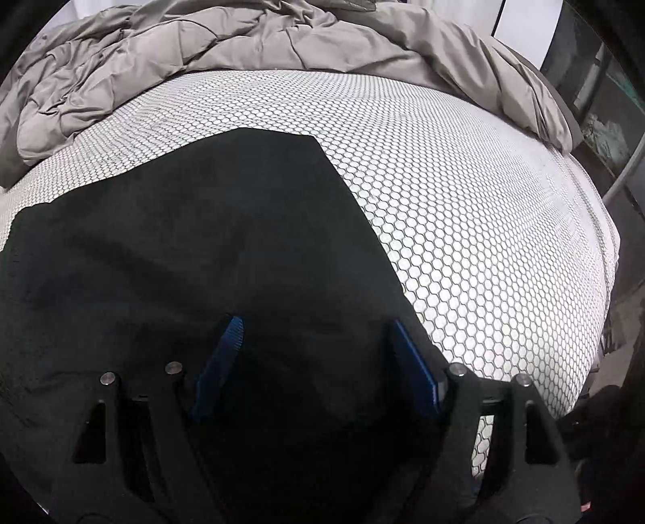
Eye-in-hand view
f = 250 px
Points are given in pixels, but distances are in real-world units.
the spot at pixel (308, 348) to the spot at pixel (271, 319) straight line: 2.5 centimetres
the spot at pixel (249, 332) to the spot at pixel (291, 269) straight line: 4.4 centimetres
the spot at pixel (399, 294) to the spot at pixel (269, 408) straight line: 9.5 centimetres
